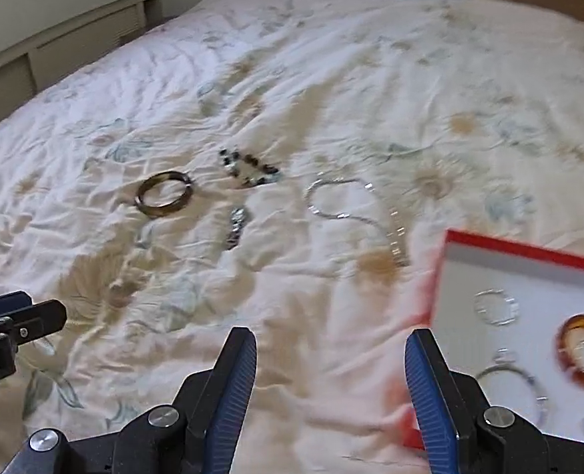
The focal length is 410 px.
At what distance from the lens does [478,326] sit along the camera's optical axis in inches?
13.08

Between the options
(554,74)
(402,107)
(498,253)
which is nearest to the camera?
(498,253)

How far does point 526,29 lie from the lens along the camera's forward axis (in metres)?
1.105

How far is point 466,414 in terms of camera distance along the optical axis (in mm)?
77

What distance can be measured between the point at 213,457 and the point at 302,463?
223 millimetres

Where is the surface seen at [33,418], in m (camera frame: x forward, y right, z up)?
(0.275, -0.224, -0.152)

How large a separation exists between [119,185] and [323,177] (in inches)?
10.62

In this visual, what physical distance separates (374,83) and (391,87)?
3.5 cm

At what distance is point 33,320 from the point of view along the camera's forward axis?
0.191 metres

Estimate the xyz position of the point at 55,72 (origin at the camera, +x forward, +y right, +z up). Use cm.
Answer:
(149.5, -106.2, 71.3)

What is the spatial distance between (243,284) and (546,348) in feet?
0.959

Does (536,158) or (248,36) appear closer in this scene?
(536,158)

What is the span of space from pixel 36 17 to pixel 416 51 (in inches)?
59.52

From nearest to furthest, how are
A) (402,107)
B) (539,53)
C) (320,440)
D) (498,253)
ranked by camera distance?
(320,440)
(498,253)
(402,107)
(539,53)

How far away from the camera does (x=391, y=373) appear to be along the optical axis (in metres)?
0.310

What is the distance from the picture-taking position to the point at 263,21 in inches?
47.94

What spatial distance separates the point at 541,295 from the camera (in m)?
0.346

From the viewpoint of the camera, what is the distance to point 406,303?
0.363 metres

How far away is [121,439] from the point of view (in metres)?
0.072

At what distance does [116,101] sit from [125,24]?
4.564ft

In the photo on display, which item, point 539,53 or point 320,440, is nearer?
point 320,440

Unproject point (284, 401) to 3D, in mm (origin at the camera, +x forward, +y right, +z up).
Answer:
(300, -7, -127)

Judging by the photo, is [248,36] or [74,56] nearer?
[248,36]
